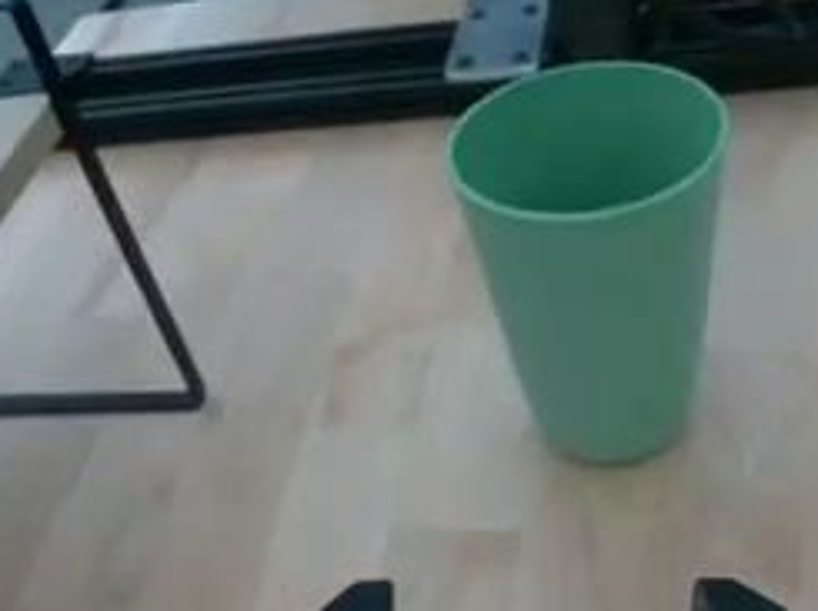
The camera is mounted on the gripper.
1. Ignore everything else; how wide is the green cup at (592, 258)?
7.2 cm
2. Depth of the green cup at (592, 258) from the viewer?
31.1 cm
